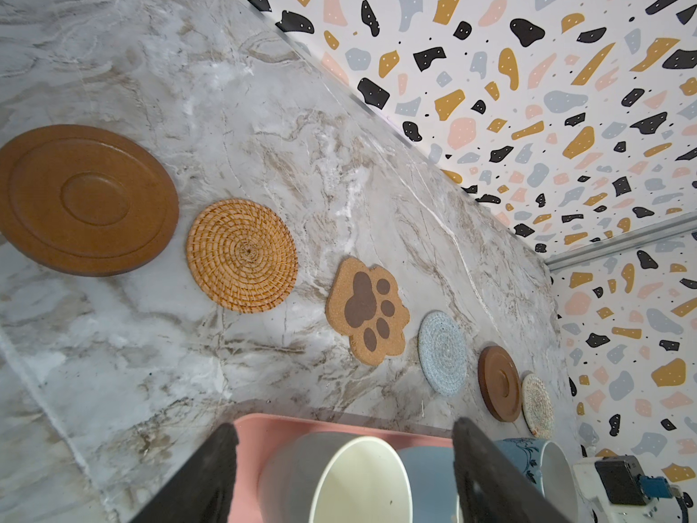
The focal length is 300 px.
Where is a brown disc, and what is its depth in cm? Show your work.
Pixel: (81, 196)
Edge pixels: (66, 272), (95, 128)
Size in pixels = sqrt((95 - 66)^2 + (272 - 128)^2) = 147 px
Actual size: about 10.9 cm
Distance = focal length * actual size / size in pixels = 300 * 10.9 / 147 = 22.2 cm
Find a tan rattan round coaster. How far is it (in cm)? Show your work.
Pixel: (243, 258)
Edge pixels: (228, 199), (254, 312)
Size in pixels = sqrt((254 - 228)^2 + (312 - 199)^2) = 116 px
Actual size: about 10.5 cm
Distance = focal length * actual size / size in pixels = 300 * 10.5 / 116 = 27.2 cm
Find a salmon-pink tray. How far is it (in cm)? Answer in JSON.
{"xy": [266, 432], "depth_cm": 25.4}
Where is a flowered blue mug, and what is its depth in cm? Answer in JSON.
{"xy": [535, 456], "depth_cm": 31.7}
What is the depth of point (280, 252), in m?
0.312
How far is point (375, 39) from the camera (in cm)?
44.2
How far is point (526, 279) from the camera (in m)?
0.680
